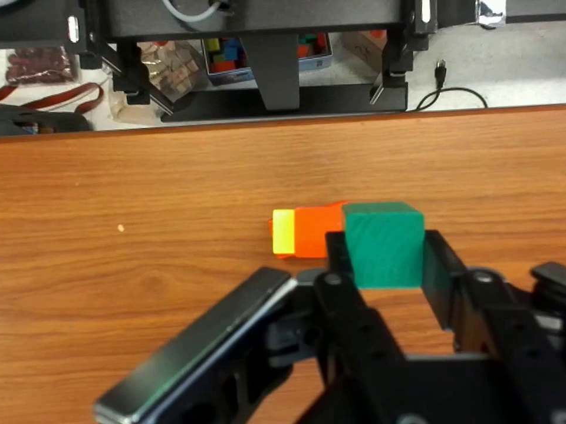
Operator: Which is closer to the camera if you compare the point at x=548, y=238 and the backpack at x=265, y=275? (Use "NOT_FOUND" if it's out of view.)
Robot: NOT_FOUND
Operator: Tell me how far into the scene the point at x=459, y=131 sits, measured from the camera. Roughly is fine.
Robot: about 339mm
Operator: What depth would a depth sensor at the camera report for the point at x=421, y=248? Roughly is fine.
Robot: about 160mm
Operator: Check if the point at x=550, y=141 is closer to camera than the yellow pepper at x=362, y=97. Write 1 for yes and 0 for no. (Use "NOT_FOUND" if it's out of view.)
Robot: NOT_FOUND
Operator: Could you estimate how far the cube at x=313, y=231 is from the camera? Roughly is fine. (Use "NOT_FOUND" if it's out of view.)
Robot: about 253mm
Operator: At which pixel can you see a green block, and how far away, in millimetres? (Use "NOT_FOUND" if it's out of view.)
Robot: x=385, y=248, 161mm
